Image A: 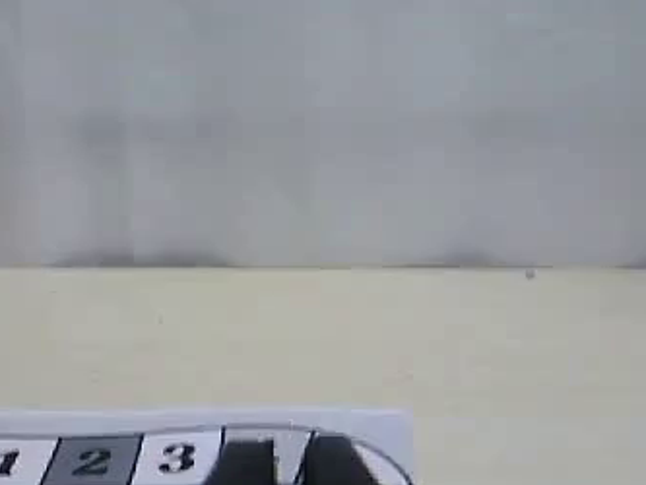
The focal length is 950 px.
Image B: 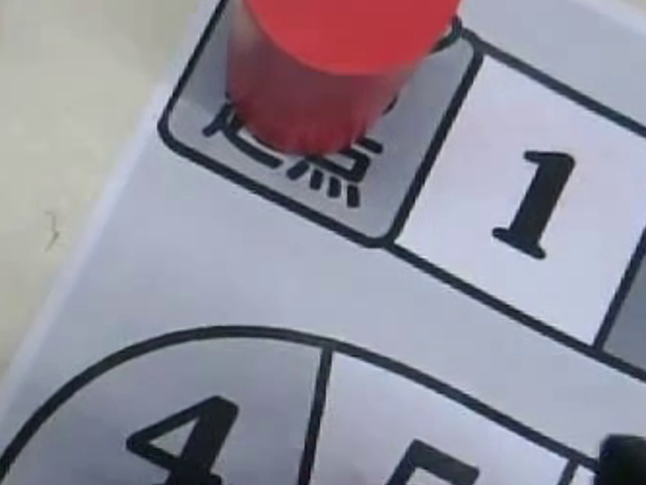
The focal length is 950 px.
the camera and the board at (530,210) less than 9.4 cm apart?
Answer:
No
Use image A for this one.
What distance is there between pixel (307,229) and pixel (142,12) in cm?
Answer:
I'd say 19.7 cm.
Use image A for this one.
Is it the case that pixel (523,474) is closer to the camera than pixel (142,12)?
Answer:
Yes
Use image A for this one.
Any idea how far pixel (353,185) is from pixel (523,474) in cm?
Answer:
Roughly 28.0 cm in a straight line.
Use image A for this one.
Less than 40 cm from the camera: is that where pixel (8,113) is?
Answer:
No
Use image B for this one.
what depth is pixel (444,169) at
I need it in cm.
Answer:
It's 19.9 cm away.
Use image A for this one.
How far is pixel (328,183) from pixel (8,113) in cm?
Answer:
About 24.0 cm.
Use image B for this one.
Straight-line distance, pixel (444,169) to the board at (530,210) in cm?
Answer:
1.9 cm or so.
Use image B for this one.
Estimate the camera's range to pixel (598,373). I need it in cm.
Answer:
That's 19.8 cm.
